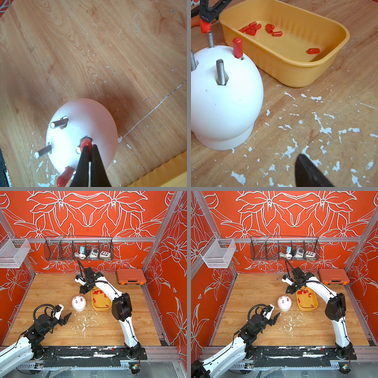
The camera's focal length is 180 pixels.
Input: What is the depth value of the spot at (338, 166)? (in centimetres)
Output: Approx. 27.8 cm.
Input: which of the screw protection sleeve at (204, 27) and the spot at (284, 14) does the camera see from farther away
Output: The spot at (284, 14).
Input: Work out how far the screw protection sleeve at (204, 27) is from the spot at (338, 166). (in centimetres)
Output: Approx. 23.7 cm.
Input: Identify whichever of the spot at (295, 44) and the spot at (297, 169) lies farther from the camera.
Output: The spot at (295, 44).
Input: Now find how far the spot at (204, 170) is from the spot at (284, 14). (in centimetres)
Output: Approx. 36.5 cm.
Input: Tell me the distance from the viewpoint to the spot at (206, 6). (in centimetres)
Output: Approx. 18.7 cm.
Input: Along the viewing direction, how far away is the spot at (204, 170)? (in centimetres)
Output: Approx. 23.0 cm.
